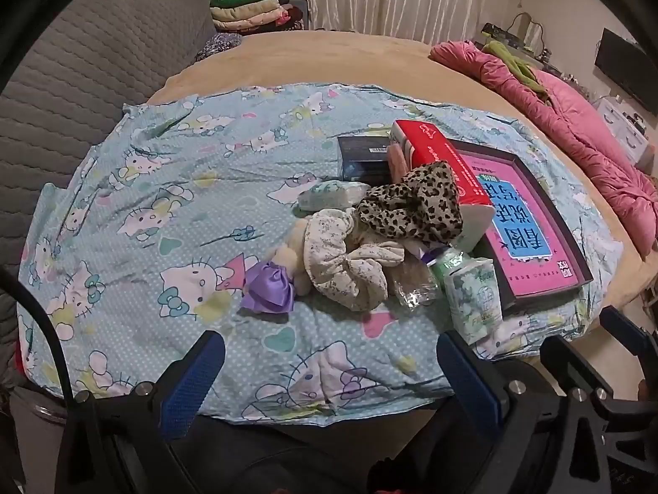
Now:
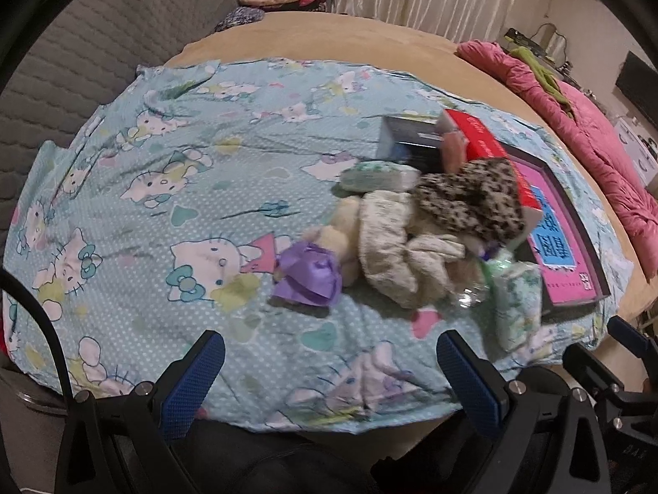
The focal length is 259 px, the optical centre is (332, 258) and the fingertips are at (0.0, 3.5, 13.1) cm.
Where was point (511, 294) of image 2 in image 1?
[460, 290]
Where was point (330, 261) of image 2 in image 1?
[282, 275]
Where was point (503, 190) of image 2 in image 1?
[440, 193]
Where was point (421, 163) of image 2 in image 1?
[375, 177]
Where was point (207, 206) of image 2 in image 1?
[189, 236]
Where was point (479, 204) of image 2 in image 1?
[417, 210]
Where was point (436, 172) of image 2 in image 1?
[382, 184]
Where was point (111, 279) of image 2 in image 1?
[113, 302]
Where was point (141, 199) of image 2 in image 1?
[134, 234]
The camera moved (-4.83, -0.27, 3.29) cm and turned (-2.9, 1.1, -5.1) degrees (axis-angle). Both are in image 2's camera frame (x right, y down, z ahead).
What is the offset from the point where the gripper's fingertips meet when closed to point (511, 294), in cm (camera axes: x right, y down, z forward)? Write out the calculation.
Match in image 1: (460, 290)
Lens distortion: too large to triangulate
Estimated depth ~ 18.9 cm
Right of the camera ~ 16.0 cm
Down from the camera ~ 3.2 cm
Offset = (right, down, depth) - fingertips = (16.0, 3.2, 18.9) - (0.0, 3.5, 13.1) = (16.0, -0.3, 5.8) cm
Is that point where the fingertips would close? no
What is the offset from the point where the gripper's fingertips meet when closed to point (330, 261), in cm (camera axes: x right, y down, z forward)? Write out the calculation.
Match in image 1: (282, 275)
Lens distortion: small
Corrected for the turn = (282, 275) rotated by (2.9, -1.1, 5.1) degrees = (276, 257)
Parallax in x = 276 - 330 = -54 px
Pixels from centre = 276 - 332 = -56 px
Depth = (focal length * move right - pixels from centre * move ahead) / parallax = (259 * (-4.83) - (-56) * 3.29) / (-54) = (-1250.97 - (-184.24)) / (-54) = -1066.73 / (-54) = 19.8 cm
Right of the camera = (x - centre x) * depth / focal length = (330 - 332) * 19.8 / 259 = -0.2 cm
Down from the camera = (y - centre y) * depth / focal length = (261 - 258) * 19.8 / 259 = 0.2 cm
Offset = (right, down, depth) - fingertips = (-0.2, 0.2, 19.8) - (0.0, 3.5, 13.1) = (-0.2, -3.3, 6.7) cm
Is that point where the fingertips would close? no
